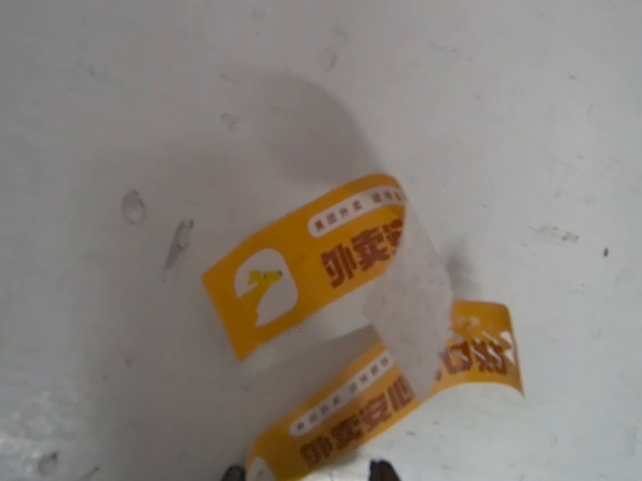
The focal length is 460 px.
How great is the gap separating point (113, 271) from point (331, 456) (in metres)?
0.058

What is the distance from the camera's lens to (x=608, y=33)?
0.101m

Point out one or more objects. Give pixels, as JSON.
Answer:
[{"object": "peeled orange label", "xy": [407, 306]}]

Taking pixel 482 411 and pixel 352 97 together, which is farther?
pixel 482 411

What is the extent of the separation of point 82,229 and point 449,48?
0.253 feet

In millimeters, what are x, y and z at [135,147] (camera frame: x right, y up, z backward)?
(-33, 16, -80)

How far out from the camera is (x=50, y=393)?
8.4 centimetres

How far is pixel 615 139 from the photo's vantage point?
106 millimetres

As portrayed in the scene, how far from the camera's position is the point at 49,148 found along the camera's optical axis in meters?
0.077

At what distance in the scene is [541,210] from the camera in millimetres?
104

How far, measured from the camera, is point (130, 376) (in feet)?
0.289

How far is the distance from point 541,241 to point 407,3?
0.057 metres

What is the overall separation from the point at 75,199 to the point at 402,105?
0.208ft

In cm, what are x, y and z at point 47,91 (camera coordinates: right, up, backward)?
(-4.6, 2.4, -7.5)

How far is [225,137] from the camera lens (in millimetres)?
84

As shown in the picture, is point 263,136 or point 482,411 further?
point 482,411

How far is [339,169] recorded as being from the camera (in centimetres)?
9.1
